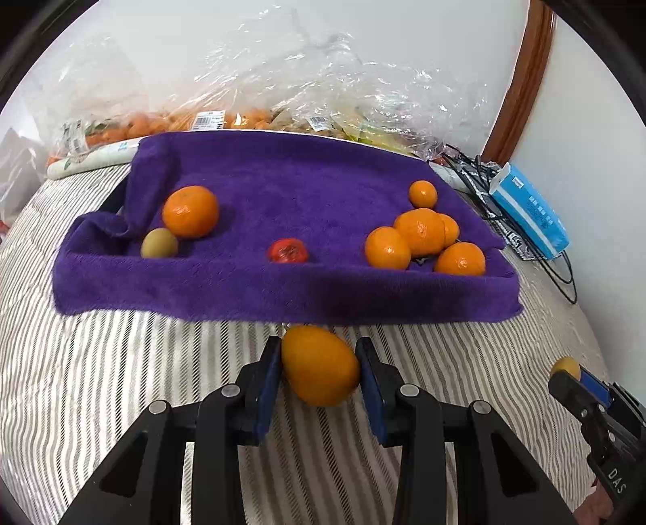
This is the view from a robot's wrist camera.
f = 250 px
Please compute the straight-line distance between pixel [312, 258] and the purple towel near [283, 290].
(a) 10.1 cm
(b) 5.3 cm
b
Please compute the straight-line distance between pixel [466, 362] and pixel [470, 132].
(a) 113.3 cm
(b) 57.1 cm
b
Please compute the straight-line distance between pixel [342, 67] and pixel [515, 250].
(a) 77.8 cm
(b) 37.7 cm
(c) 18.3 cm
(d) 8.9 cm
b
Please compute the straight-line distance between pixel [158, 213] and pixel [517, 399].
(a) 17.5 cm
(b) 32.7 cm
b
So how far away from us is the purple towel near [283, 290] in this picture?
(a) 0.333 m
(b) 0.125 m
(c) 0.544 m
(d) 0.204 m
b
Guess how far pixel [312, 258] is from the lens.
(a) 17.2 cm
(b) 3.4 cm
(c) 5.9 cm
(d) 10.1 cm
a
